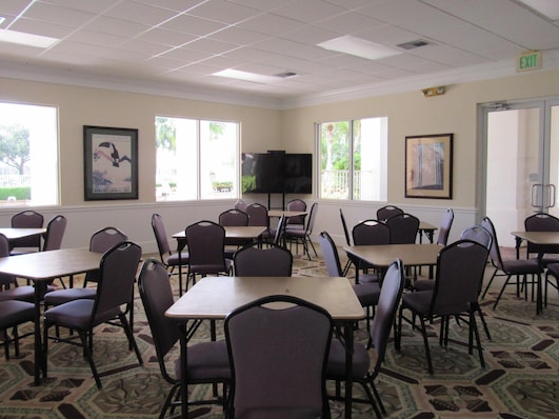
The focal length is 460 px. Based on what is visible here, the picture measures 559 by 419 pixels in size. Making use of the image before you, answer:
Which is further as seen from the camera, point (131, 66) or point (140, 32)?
point (131, 66)

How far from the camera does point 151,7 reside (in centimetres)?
469

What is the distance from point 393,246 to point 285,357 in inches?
110

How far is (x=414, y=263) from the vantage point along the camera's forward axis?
3.65m

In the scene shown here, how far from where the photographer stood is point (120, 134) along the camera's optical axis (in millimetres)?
8310

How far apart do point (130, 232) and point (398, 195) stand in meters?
4.93

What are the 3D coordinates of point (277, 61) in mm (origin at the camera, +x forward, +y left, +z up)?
(6864, 29, 2214)

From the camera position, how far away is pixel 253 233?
18.3 feet

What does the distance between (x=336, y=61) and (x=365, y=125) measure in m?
5.24

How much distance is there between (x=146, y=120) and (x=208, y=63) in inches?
86.1

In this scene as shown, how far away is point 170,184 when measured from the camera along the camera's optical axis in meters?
9.17

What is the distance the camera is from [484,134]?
7.24 metres

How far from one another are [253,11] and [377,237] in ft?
8.87

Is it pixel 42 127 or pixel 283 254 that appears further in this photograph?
pixel 42 127

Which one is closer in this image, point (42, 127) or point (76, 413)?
point (76, 413)

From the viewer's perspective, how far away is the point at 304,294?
9.11 ft

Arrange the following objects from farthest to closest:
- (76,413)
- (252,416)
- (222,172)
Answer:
(222,172), (76,413), (252,416)

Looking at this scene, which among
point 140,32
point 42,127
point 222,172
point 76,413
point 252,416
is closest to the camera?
point 252,416

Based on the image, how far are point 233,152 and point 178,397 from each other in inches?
289

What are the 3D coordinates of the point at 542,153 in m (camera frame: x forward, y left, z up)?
(6.56, -3.82, 0.82)

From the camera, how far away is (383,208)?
6.72 metres

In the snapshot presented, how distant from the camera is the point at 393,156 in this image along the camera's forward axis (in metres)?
8.37

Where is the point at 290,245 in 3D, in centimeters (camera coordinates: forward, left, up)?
(922, -21, -72)
